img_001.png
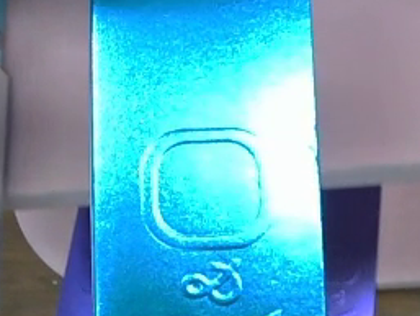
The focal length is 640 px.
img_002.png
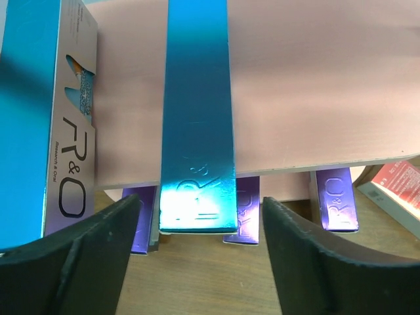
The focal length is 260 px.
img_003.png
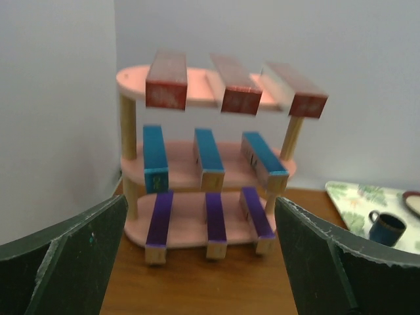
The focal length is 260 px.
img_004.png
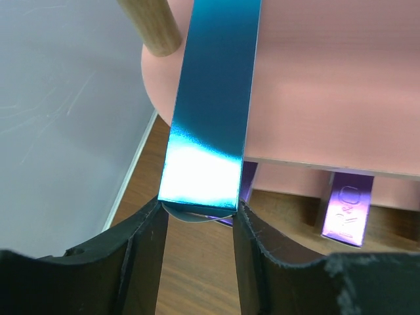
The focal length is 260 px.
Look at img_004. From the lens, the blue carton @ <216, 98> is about 13 cm away.
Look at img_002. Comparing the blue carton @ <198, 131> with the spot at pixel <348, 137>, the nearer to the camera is the blue carton @ <198, 131>.
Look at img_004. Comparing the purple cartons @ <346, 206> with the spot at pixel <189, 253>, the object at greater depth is the spot at pixel <189, 253>.
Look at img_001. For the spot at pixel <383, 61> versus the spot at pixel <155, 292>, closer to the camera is the spot at pixel <155, 292>.
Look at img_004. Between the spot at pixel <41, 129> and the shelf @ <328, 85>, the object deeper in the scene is the spot at pixel <41, 129>.
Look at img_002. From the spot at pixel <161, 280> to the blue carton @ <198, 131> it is 28 cm.
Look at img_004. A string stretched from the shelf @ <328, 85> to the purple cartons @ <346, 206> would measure 15 cm.
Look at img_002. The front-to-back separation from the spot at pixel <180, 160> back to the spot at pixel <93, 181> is 4 cm.
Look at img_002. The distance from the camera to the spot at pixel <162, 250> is 35 cm.
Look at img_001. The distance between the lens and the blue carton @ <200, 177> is 11 cm.
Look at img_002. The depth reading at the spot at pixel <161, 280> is 34 cm.
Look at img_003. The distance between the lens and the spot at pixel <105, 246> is 12 cm.
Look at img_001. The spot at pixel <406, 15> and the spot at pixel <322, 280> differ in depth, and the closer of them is the spot at pixel <322, 280>.
